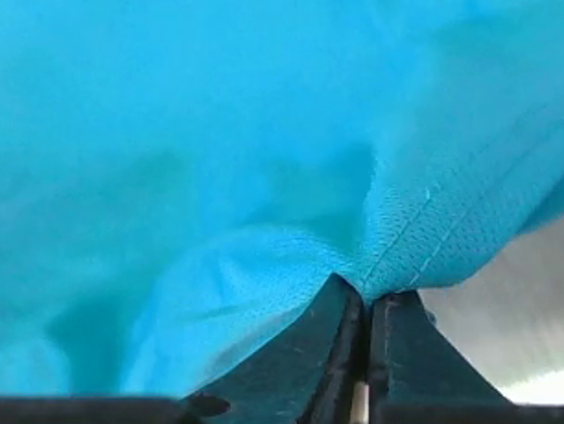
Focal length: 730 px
Can you measure the point at 26,131 to the point at 292,203, in millimeters? No need to be exact. Tell me briefly.
Answer:
I'd say 215 millimeters.
Let me know the depth of the point at 26,131. Answer in millimeters. No need to be exact. Tell me briefly.
Answer:
About 519 millimeters.
Figure out the depth difference between the point at 21,32 and the closer point at 330,340
Answer in millimeters. No need to be exact. Tell me briefly.
Answer:
Just about 418 millimeters.
Determine whether the point at 295,76 is positioned farther from the camera than the point at 45,48. Return a boolean.
Answer:
False
Estimate the camera's range to the point at 32,316. Answer in millimeters. No need to be exact. Tell me briefly.
Answer:
511 millimeters from the camera.
